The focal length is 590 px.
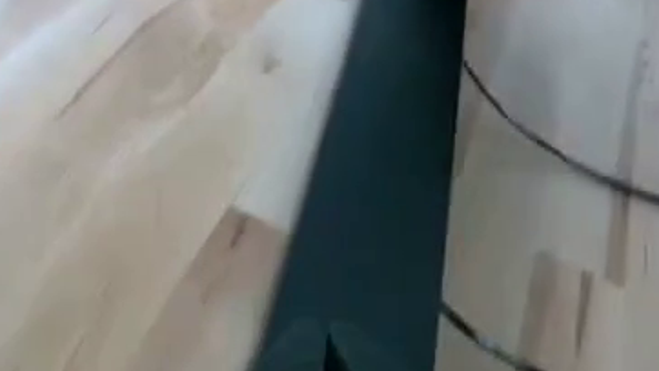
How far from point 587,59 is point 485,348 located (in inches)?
9.48

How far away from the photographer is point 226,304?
22.2 centimetres

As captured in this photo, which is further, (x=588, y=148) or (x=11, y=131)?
(x=588, y=148)

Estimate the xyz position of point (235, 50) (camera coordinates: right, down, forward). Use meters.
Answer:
(-0.051, -0.072, 0.323)

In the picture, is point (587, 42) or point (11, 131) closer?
point (11, 131)

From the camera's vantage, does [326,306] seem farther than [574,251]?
No

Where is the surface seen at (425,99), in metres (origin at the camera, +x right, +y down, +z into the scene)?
(0.042, -0.038, 0.275)

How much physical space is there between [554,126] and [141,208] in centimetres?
23.3

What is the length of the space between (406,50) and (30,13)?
0.194 metres

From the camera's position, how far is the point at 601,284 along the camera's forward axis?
0.280m

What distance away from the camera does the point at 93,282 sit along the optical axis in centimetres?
21.3

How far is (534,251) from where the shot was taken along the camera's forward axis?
283mm

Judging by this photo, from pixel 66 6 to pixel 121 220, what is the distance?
14.7cm

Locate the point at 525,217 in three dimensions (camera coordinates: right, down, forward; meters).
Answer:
(0.093, 0.016, 0.296)

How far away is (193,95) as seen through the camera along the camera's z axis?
293 mm

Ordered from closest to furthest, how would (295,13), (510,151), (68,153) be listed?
(68,153) < (510,151) < (295,13)

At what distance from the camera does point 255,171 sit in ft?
0.888

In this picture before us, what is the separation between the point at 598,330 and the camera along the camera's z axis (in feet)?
0.862

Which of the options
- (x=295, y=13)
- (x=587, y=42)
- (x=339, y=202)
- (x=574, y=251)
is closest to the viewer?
(x=339, y=202)

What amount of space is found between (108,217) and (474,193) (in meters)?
0.173

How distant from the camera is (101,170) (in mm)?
248

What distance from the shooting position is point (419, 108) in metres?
0.270

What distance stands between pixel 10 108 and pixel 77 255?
87 millimetres
